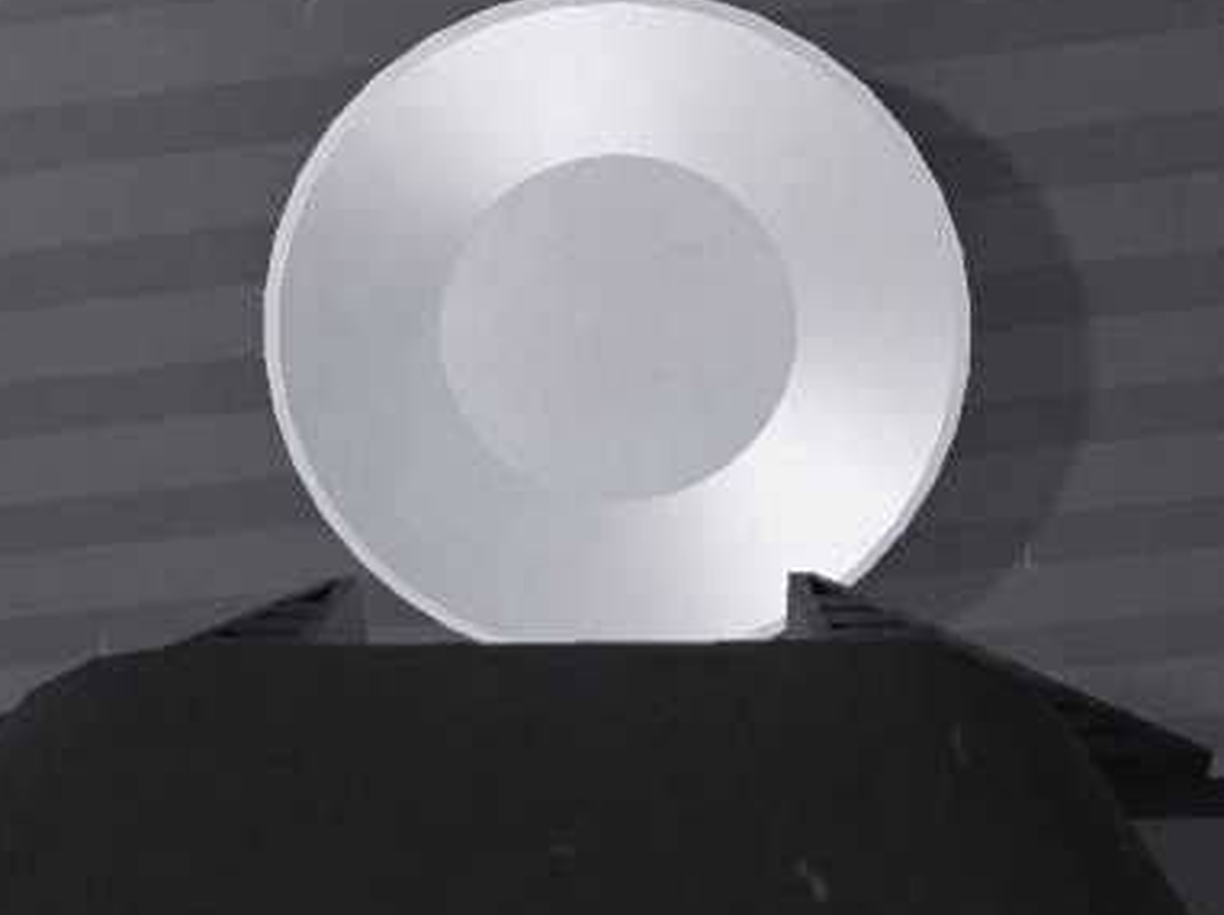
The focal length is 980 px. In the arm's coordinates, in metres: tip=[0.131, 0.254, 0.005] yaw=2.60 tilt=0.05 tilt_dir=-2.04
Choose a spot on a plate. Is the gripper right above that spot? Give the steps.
Plate: pixel (615, 322)
Spot straight below the gripper: (602, 391)
Gap right in the image ≈ 0.003 m
Gap up in the image ≈ 0.017 m
Image right, in the arm's axes = (cos(yaw), sin(yaw)) = (cos(2.60), sin(2.60)) = (-0.857, 0.516)
Image up, in the arm's axes = (-sin(yaw), cos(yaw)) = (-0.516, -0.857)
Move = gap right × image right + gap up × image up = 0.003 × (-0.857, 0.516) + 0.017 × (-0.516, -0.857) = (-0.011, -0.013) m
Goal = tip + move = (0.131, 0.254) + (-0.011, -0.013) = (0.120, 0.241) m
Length of the move = √((-0.011)² + (-0.013)²) = 0.017 m
Lined up (within 0.02 m)? 0.017 < 0.02, so yes
